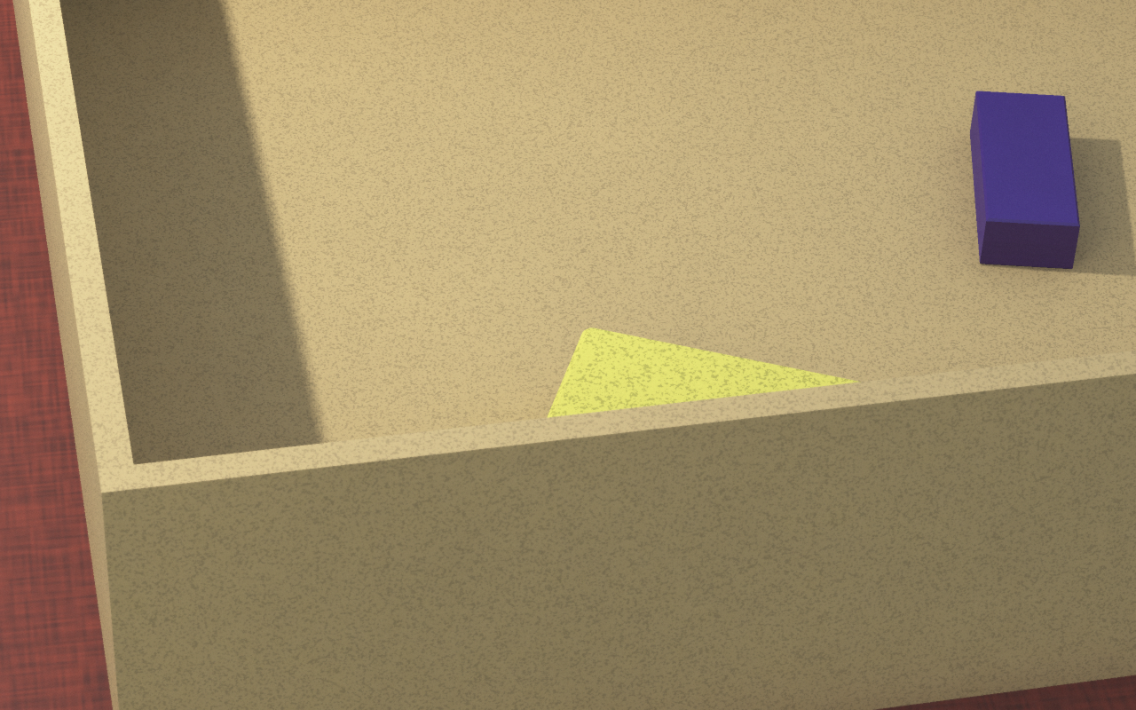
<question>Give the depth of point (x=32, y=325) relative to the camera. Tell me briefly.</question>
<answer>Approximately 105.7 cm.</answer>
<question>How far is the block located at (x=1023, y=180) from where the picture was taken? Tell me briefly.</question>
<answer>109.7 cm from the camera.</answer>
<question>What distance separates point (x=534, y=245) from the camera? Answer in a sentence.</question>
<answer>I'd say 109.2 cm.</answer>
<question>I'm trying to figure out if point (x=577, y=28) or point (x=592, y=370) is closer to the camera. Which? Answer in a sentence.</question>
<answer>Point (x=592, y=370) is the nearer one.</answer>
<question>From the block located at (x=1023, y=180), how far is point (x=577, y=28)? Tell me briefly.</question>
<answer>Looks like 18.6 cm.</answer>
